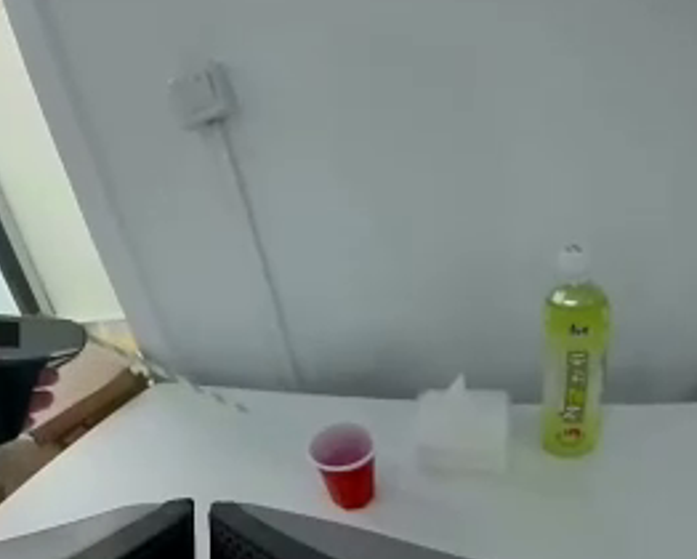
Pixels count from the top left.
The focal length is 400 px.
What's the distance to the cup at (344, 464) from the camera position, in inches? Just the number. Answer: 16.4
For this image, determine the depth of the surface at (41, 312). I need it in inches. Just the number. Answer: 50.6
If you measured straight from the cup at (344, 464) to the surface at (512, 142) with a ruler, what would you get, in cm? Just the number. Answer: 44.4
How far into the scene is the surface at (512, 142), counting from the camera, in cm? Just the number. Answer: 53.5
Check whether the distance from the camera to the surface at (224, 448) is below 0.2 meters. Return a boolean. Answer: False
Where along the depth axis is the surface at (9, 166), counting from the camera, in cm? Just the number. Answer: 106.5
